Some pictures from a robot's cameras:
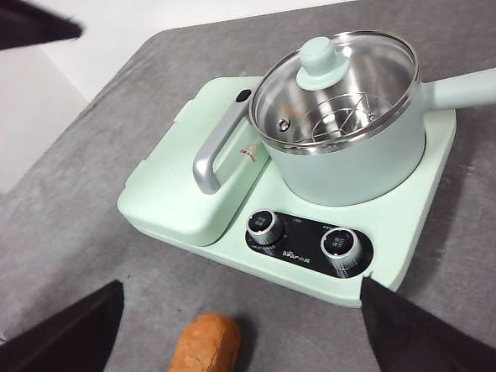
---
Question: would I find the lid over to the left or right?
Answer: Right

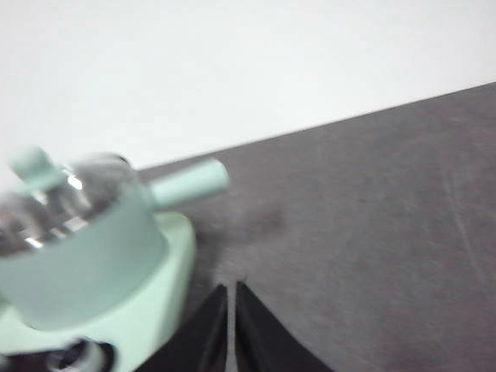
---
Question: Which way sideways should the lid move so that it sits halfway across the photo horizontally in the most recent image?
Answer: Right

